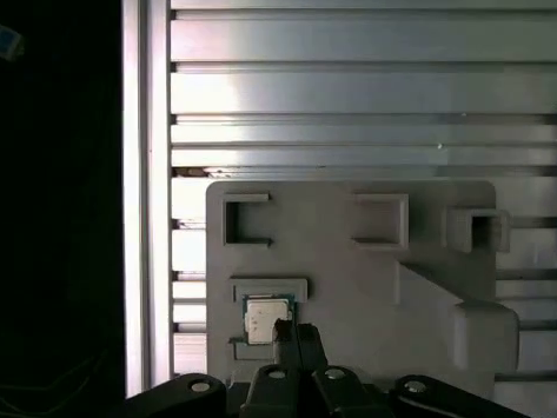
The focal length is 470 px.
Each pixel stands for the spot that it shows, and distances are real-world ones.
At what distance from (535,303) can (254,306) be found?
0.215 metres

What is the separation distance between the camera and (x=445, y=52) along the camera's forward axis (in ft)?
1.144

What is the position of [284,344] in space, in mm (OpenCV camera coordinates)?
(2, 42, 146)

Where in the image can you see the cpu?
(265, 319)

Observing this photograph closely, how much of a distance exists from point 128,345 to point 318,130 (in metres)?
0.220

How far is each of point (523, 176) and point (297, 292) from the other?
19.4 centimetres

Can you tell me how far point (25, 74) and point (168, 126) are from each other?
1.045 metres

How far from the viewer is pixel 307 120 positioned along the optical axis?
1.161 ft

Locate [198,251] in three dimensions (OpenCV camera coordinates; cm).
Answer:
(-6.1, 3.2, 35.8)

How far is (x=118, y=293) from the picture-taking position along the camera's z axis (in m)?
1.218

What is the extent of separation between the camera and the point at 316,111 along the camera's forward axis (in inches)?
13.87

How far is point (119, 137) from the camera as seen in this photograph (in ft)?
3.931

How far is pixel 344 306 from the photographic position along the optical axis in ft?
1.160

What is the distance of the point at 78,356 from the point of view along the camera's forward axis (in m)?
1.230

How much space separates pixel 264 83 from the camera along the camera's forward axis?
1.153 ft

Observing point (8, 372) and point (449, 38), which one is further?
point (8, 372)

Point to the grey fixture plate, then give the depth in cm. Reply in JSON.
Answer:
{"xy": [372, 270], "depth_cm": 35.2}

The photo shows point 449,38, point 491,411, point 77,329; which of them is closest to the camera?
point 491,411

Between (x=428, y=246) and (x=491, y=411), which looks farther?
(x=428, y=246)
